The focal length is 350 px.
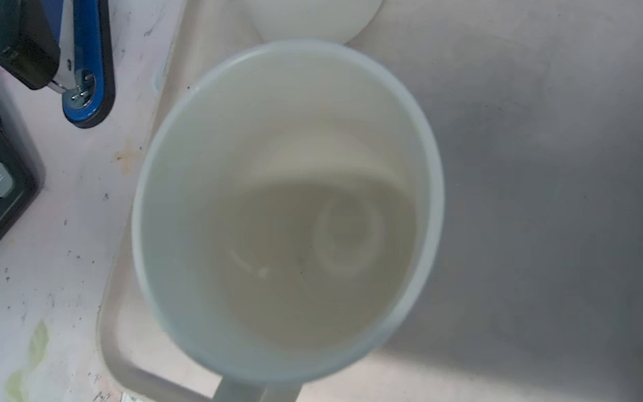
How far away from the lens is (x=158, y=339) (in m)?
0.20

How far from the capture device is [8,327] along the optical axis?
231 millimetres

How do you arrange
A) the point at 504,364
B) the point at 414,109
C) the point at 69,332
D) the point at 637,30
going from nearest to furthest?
the point at 414,109 < the point at 504,364 < the point at 637,30 < the point at 69,332

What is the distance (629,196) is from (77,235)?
1.031ft

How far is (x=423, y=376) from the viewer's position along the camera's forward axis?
0.521 feet

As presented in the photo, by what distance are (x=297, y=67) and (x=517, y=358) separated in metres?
0.15

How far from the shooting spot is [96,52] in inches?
10.05

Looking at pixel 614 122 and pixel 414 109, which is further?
pixel 614 122

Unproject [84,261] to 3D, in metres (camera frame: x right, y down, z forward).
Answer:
(-0.162, 0.039, 0.227)

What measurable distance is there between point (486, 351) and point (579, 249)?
5.9 cm

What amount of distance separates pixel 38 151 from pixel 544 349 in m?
0.34

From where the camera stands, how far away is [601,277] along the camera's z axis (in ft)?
0.50

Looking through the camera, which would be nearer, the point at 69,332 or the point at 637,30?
the point at 637,30

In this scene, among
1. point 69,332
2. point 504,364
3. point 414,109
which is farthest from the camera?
point 69,332

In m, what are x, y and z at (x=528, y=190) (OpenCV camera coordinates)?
(0.097, -0.003, 0.169)

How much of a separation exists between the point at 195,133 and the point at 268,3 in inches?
3.95

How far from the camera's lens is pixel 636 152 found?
162mm

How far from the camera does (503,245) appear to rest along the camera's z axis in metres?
0.17

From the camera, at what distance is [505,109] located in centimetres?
18.1

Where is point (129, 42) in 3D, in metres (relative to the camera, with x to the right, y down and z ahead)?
(-0.140, -0.106, 0.261)

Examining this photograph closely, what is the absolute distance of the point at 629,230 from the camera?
155 millimetres

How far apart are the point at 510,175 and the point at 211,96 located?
0.14 metres
